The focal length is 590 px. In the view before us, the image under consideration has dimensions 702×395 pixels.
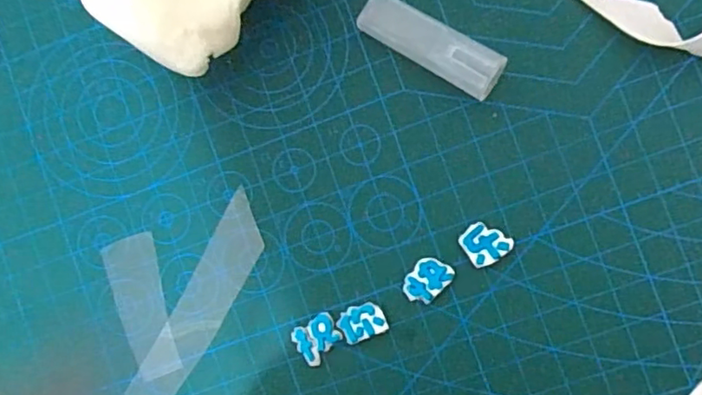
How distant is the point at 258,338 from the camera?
0.169 metres

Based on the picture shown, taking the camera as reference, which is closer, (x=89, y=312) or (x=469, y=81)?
(x=469, y=81)

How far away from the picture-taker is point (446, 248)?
0.529 ft

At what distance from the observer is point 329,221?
0.545 feet

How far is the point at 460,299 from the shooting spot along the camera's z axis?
0.528 ft

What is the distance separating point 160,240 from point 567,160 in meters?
0.117

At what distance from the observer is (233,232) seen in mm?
169

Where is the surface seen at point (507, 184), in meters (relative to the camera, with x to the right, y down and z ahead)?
(0.043, -0.004, 0.160)

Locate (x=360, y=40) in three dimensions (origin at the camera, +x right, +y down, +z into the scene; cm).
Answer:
(0.3, -4.4, 16.5)

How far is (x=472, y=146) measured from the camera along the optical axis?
0.529 ft

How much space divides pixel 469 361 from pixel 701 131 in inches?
3.42

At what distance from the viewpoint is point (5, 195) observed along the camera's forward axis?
17.4cm

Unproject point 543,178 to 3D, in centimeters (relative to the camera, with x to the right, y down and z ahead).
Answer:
(5.2, -0.5, 15.9)

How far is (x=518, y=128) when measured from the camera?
0.160 meters

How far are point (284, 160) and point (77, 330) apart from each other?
0.078 metres

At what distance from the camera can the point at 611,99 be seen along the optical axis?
15.6cm

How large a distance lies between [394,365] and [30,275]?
0.108 m

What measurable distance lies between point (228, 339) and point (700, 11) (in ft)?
0.512

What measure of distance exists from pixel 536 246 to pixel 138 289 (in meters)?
0.113
